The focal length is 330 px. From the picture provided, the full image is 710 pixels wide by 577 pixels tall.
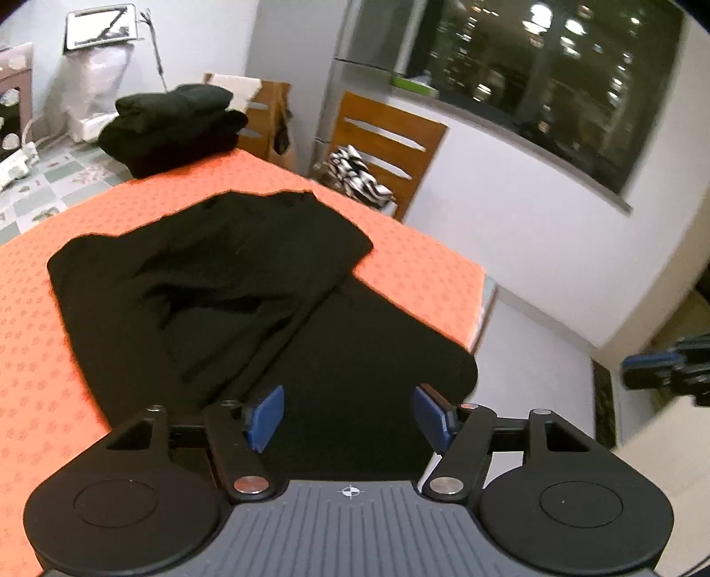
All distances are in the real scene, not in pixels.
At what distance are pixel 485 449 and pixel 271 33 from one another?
172.8 centimetres

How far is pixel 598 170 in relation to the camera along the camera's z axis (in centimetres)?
131.5

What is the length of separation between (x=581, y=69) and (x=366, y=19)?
114.3 centimetres

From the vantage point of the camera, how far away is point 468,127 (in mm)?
1537

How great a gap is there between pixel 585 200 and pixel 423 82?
1.106 m

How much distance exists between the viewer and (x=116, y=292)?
0.274 meters

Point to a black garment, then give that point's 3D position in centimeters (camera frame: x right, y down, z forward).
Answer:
[249, 306], at (-10.2, 0.5, 31.2)

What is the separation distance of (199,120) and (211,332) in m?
0.477

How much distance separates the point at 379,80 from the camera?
55.51 inches

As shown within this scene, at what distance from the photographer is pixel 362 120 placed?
110.1 cm

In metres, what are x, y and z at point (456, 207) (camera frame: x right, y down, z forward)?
(0.591, -0.543, 1.805)

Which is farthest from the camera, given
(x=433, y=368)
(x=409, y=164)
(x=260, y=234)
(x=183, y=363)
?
(x=409, y=164)

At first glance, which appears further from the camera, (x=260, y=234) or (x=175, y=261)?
(x=260, y=234)

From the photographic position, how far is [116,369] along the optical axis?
0.217 m

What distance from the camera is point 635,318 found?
1502 millimetres

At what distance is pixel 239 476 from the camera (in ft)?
0.199

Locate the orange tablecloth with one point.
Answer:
[40,320]

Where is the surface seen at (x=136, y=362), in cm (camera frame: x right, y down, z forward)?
(-18.1, 5.0, 22.8)

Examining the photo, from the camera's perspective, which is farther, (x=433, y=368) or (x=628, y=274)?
(x=628, y=274)
